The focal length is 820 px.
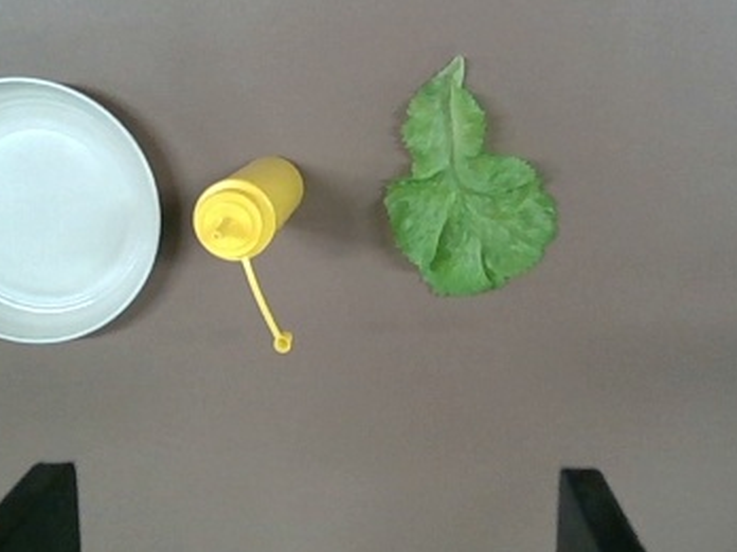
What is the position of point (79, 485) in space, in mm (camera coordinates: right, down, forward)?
(-232, 167, 679)

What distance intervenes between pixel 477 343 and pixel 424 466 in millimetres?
108

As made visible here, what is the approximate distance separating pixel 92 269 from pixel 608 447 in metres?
0.417

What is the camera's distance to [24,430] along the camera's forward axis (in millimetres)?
669

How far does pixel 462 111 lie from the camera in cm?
56.5

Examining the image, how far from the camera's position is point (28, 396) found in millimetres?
662

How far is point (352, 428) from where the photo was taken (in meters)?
0.653

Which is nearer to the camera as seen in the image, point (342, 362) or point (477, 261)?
point (477, 261)

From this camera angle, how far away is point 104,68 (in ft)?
1.935

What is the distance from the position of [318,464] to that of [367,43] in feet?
1.075

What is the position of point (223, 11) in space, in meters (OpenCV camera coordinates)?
(-0.104, -0.190, 0.574)

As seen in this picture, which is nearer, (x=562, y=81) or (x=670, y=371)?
(x=562, y=81)

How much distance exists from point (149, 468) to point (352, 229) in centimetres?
25.5

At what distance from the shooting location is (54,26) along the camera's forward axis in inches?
22.98

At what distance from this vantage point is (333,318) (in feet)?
2.068

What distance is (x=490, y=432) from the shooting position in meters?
0.647

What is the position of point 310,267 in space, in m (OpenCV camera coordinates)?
(-0.044, -0.007, 0.621)

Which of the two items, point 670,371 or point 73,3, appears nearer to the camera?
point 73,3

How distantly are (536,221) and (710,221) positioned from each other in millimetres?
129

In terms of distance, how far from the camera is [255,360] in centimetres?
64.3

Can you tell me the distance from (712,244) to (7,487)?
0.584 meters
